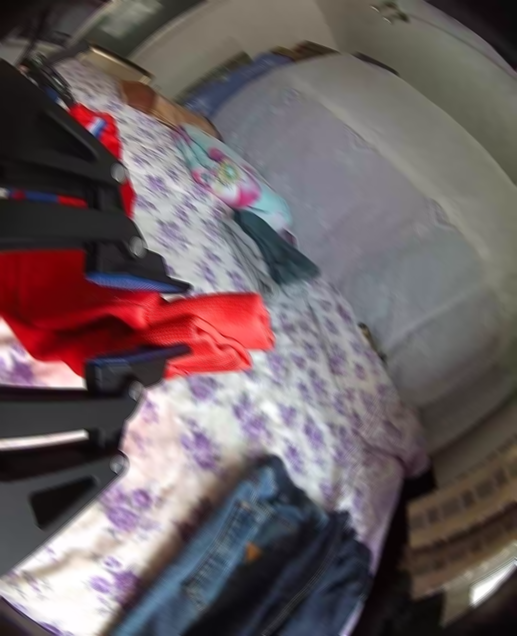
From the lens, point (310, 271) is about 541 millimetres away.
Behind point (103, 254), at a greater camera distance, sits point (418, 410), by 560 millimetres.
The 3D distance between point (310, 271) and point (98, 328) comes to 498 millimetres.
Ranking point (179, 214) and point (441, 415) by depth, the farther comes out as point (441, 415).
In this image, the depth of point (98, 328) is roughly 112 millimetres.
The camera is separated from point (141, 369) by 81 millimetres.
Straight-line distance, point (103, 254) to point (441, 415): 931 millimetres.
